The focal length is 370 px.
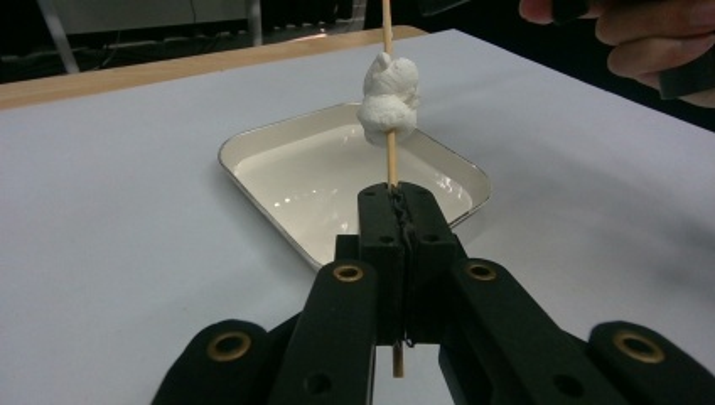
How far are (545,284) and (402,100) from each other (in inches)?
5.94

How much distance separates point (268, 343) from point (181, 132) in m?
0.277

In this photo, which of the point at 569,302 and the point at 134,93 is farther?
the point at 134,93

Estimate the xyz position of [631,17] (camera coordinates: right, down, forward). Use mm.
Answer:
(133, -90, 176)

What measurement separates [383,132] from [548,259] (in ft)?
0.525

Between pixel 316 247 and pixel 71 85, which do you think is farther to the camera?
pixel 71 85

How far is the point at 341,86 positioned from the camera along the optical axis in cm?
38.7

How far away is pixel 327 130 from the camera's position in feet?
1.025

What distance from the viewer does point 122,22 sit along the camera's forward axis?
1.413 meters

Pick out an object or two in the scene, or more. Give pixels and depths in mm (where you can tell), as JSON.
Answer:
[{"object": "wooden skewer", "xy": [388, 51]}, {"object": "white tray", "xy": [253, 144], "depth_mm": 272}, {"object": "white marshmallow", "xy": [388, 100], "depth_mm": 139}]

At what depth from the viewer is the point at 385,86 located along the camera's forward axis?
0.143 meters

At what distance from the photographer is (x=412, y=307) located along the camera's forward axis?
7.9cm

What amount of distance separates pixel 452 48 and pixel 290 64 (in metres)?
0.249

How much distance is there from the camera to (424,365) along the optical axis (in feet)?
0.569

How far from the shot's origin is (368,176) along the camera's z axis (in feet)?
0.899

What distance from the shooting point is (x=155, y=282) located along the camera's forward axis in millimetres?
189

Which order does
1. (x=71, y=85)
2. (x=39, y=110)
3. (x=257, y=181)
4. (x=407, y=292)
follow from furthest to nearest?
(x=71, y=85) → (x=39, y=110) → (x=257, y=181) → (x=407, y=292)

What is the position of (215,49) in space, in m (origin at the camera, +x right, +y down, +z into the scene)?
(-0.736, -0.790, 1.878)
